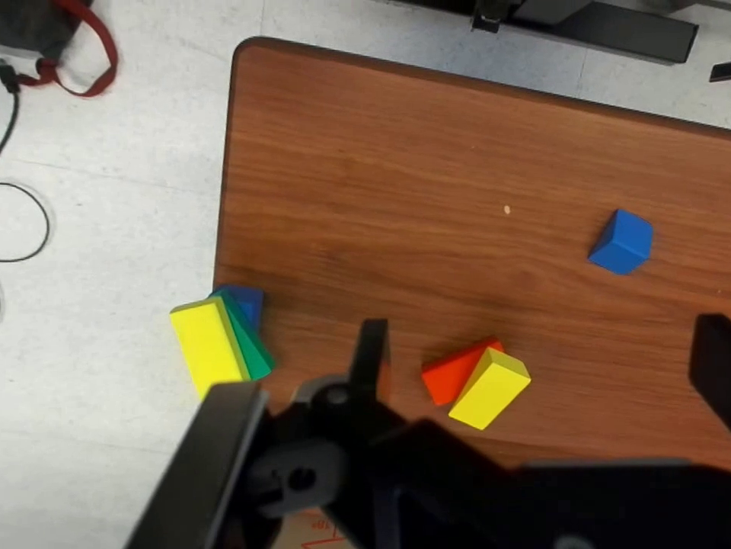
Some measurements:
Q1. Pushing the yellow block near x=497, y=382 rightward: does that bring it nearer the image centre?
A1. No.

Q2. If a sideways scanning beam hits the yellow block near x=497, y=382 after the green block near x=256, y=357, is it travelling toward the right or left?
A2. Right.

